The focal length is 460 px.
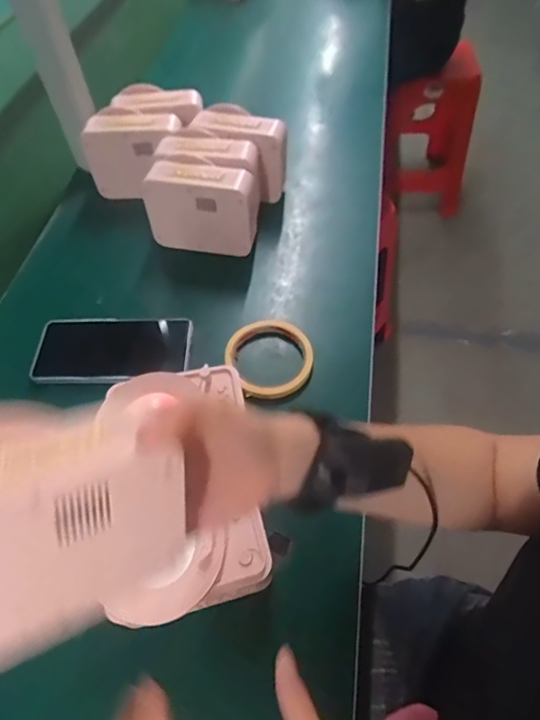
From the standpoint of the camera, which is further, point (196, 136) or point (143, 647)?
point (196, 136)

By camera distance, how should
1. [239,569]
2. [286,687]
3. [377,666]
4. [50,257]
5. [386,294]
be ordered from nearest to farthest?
[286,687] < [239,569] < [377,666] < [50,257] < [386,294]

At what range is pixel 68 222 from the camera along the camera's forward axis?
2.010 feet

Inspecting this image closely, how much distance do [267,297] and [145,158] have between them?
25.0cm

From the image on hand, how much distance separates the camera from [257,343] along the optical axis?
0.51 meters

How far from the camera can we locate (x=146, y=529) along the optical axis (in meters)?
0.23

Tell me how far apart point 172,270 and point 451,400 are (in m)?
1.16

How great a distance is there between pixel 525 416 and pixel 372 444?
1359 millimetres

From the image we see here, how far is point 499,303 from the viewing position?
153.9cm

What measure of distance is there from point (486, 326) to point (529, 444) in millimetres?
1374

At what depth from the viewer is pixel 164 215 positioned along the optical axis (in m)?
0.55

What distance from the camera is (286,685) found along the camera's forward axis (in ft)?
0.83

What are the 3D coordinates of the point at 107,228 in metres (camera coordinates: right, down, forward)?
(-0.213, -0.172, 0.601)

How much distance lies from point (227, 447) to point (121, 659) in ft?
0.70

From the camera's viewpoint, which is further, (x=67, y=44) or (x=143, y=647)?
(x=67, y=44)

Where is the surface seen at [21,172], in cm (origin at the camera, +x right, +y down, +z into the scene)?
(-37.1, -27.9, 68.3)

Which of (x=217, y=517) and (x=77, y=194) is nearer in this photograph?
(x=217, y=517)

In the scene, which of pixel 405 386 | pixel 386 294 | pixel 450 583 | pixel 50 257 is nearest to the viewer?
pixel 450 583

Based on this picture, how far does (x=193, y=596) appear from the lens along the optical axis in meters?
0.33

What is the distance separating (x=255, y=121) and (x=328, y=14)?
2.920 ft

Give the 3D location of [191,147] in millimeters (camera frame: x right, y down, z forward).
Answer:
(-93, -255, 550)

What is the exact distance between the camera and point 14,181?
68.0 cm

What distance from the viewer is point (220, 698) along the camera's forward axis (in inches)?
13.76
